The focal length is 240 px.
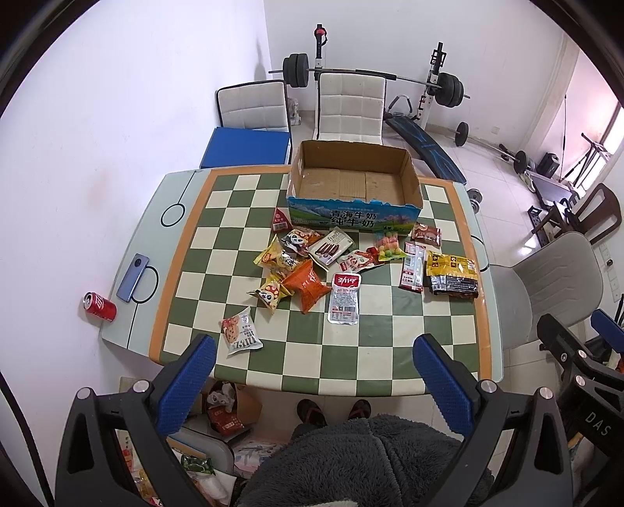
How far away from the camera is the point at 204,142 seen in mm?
1053

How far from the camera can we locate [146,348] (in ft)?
1.591

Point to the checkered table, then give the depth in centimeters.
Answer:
[351, 351], 48.8 centimeters

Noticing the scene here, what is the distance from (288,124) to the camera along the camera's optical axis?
1.210 meters

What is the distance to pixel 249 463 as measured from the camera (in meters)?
0.654

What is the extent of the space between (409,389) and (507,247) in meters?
1.749

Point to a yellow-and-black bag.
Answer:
(452,275)

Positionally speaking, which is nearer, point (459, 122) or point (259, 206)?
point (259, 206)

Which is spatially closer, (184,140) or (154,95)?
(154,95)

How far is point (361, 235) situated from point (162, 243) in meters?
0.592

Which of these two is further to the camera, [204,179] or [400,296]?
[204,179]

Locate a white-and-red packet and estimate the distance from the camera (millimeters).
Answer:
[343, 298], 539 millimeters

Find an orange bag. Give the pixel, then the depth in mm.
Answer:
(307,286), 510 mm

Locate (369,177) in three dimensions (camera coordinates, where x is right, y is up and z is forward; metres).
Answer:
(0.185, 0.283, 0.713)

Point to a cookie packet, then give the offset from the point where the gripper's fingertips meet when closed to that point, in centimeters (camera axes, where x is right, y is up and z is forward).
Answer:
(240, 332), offset (-15.7, -10.9, 36.1)

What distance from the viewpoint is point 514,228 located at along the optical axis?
1535mm

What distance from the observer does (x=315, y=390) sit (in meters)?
0.450

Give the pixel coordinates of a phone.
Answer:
[132,277]

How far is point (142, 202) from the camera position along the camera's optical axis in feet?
2.277

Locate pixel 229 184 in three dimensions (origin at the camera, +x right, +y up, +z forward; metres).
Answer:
(-0.277, 0.274, 0.731)

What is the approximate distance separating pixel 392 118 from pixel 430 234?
1861mm

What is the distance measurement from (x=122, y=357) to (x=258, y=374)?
1.762 ft

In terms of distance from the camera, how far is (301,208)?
1.855ft
